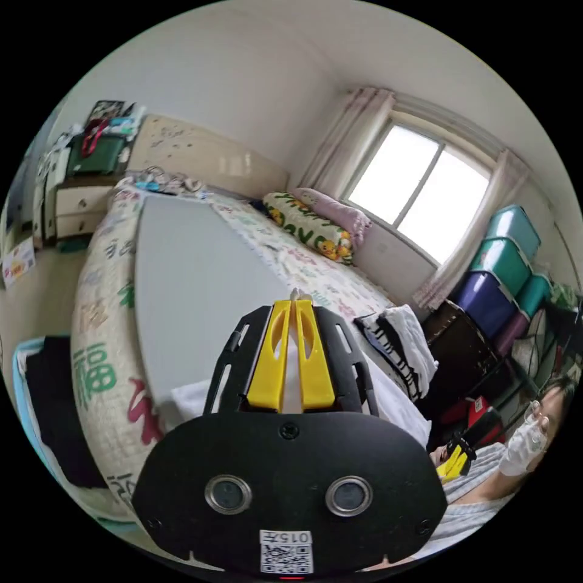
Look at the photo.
Are the camera and the spot at <201, 246> separated by more than 1.1 metres?
A) No
B) Yes
A

Estimate the distance that separates the spot at <201, 246> and the spot at <395, 285>.
A) 2.73 metres
B) 4.72 metres
A

I need to know: is the spot at <395, 285> over 2 metres from the camera?
A) No
B) Yes
B

